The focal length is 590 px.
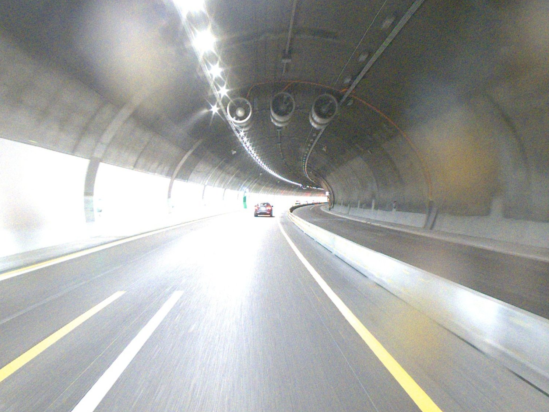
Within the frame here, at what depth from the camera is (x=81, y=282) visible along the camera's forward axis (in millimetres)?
11192

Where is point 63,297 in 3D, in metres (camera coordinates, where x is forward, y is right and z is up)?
(9.35, -3.33, -1.37)

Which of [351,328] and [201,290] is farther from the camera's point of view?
[201,290]

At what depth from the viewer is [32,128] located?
17.0 meters

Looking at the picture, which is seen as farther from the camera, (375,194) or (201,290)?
(375,194)

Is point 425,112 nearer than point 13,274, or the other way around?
point 13,274

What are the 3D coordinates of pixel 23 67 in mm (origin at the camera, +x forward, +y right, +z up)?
(14425, -6165, 3230)

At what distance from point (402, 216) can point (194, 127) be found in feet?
50.3

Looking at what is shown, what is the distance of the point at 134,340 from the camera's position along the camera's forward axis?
6472mm

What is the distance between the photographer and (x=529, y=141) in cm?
2111

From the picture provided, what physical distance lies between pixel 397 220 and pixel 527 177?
66.9 ft

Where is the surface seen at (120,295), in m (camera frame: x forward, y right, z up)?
(9.53, -2.47, -1.38)

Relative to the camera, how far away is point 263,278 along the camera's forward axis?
39.5 ft

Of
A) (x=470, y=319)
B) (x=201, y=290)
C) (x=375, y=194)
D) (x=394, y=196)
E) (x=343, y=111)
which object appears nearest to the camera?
(x=470, y=319)

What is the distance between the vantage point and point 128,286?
10.5 m

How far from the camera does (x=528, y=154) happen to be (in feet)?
70.9

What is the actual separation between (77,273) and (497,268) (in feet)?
31.4

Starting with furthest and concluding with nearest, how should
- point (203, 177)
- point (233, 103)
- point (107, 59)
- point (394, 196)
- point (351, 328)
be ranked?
point (203, 177), point (394, 196), point (233, 103), point (107, 59), point (351, 328)

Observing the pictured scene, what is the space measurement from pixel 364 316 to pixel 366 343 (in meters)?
1.38

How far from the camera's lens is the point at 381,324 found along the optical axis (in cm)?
759

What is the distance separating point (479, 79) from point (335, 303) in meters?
15.0

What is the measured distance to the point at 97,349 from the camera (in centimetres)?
610

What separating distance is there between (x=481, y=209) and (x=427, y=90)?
554cm
